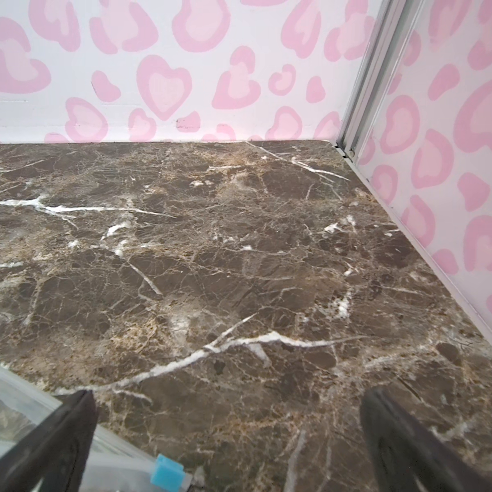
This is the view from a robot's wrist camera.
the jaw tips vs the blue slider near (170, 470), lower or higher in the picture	higher
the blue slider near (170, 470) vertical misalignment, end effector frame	down: 69 mm
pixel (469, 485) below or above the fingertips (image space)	below
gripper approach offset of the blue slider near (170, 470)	15 mm
